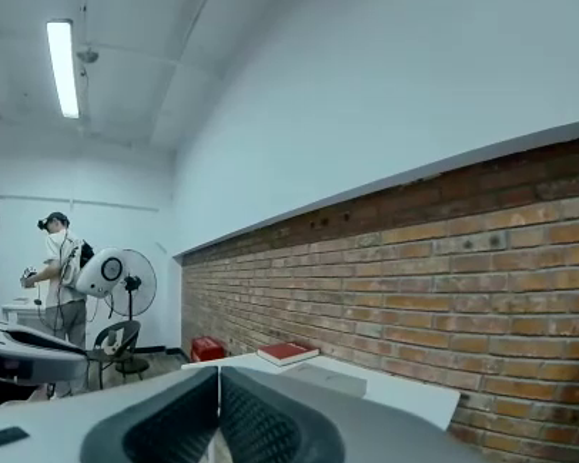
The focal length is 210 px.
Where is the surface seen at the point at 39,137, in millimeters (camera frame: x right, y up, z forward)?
(-3256, 1490, 1586)

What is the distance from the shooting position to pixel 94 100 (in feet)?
5.548

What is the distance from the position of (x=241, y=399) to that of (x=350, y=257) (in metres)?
0.875

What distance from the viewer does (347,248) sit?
3.042 feet

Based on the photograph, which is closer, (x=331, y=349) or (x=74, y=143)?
(x=331, y=349)

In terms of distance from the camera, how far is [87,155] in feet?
6.709

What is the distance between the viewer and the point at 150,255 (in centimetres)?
239.7

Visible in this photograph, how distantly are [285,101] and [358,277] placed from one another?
0.929 metres

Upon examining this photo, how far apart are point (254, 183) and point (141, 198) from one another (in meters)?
2.156

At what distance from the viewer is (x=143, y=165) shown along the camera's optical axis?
2.545 meters

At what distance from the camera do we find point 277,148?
1.113 m

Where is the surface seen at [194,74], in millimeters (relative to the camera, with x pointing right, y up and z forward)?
(-819, 1581, 1757)

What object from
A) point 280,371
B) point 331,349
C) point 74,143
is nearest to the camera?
point 280,371

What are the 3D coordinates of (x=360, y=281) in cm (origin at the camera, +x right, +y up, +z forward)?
(28.3, -19.1, 86.0)

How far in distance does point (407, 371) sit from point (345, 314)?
1.041 ft

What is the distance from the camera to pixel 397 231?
30.91 inches

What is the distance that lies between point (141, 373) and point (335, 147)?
2.632 m

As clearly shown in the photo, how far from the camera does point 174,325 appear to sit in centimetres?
239.5

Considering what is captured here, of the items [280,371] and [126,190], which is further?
[126,190]

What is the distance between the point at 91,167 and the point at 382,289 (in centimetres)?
338.6

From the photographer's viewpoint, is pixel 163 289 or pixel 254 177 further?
pixel 163 289

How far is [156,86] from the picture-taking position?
1.871 metres

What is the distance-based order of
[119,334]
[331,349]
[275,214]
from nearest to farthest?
[331,349] → [275,214] → [119,334]
